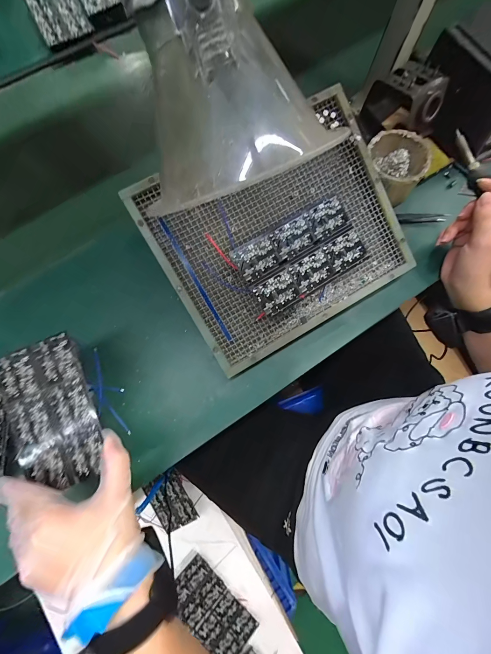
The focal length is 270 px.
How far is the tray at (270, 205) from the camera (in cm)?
32.6
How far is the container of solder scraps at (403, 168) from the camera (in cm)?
38.8
